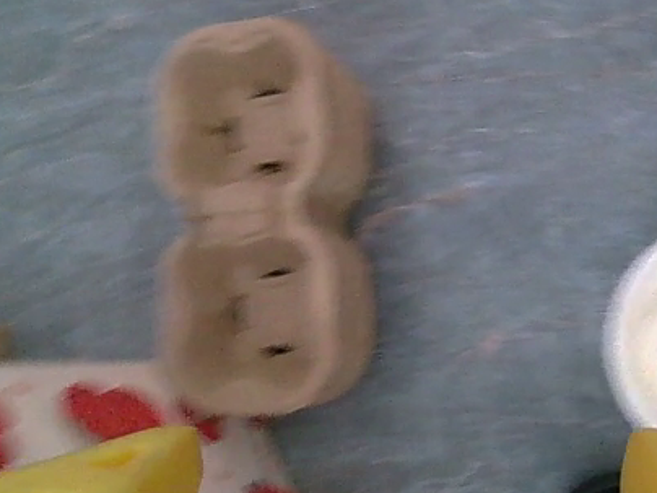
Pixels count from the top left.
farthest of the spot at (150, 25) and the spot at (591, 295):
the spot at (150, 25)
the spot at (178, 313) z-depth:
14.5 inches
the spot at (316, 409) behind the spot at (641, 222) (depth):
2.2 inches
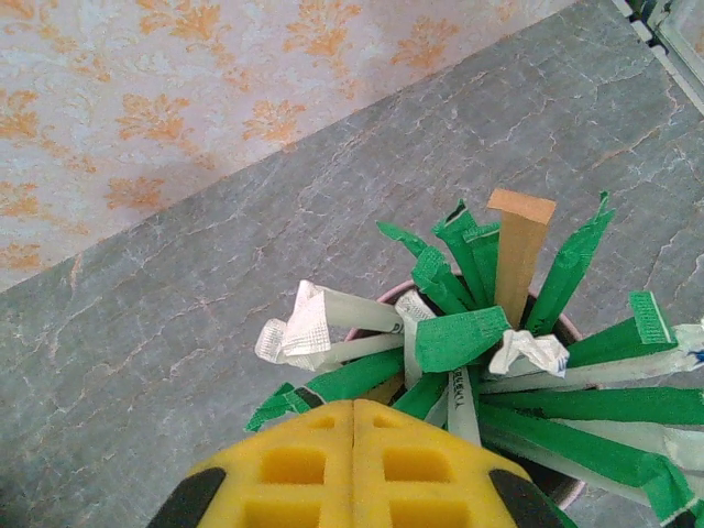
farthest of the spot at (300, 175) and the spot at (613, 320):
the spot at (300, 175)
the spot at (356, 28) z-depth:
12.4 inches
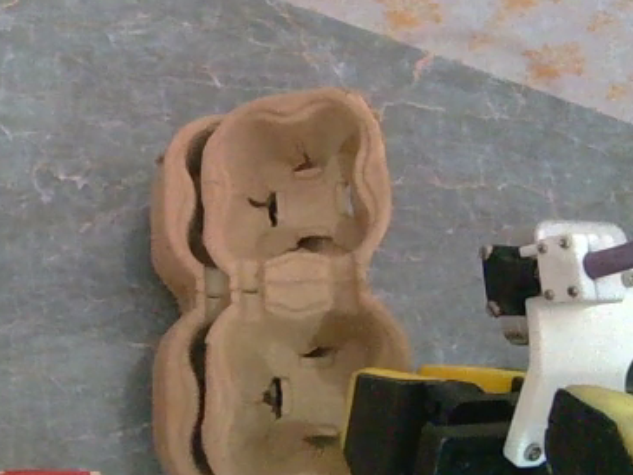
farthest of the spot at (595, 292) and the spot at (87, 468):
the spot at (87, 468)
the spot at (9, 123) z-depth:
17.4 inches
